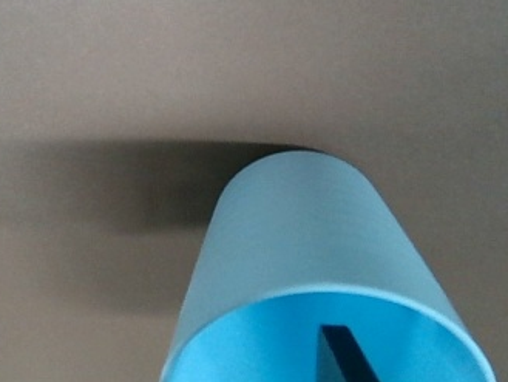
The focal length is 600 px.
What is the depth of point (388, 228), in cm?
15.8
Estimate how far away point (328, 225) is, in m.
0.148
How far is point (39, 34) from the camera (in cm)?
19.3
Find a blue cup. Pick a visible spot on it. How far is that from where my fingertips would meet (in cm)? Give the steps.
Where the fingertips would meet: pixel (141, 357), depth ≈ 16.4 cm
Blue cup: pixel (306, 251), depth ≈ 13.6 cm
Forward = object depth - fingertip depth = 13.6 - 16.4 = -2.8 cm
Right of the fingertips ≈ 3.9 cm
Down from the fingertips ≈ -3.5 cm
Total distance = sqrt(forward^2 + right^2 + down^2) = sqrt((-2.8)^2 + 3.9^2 + (-3.5)^2) = 5.9 cm
